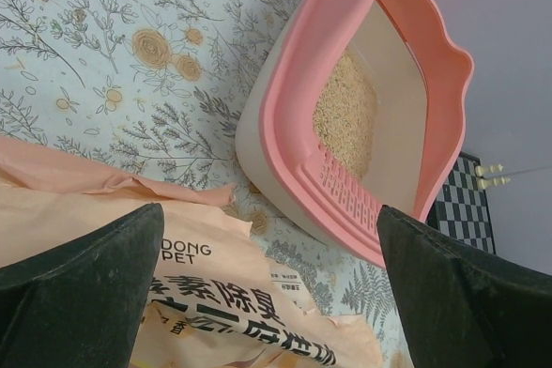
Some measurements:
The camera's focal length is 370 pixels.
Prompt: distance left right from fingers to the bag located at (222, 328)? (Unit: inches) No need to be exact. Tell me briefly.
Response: Roughly 1 inch left for the bag located at (222, 328).

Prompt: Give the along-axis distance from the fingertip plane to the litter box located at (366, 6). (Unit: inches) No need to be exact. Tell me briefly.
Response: Still 11 inches.

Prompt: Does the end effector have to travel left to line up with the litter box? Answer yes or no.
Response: no

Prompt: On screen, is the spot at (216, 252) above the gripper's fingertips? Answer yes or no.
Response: No.

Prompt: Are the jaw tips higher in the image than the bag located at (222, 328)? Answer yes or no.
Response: Yes.

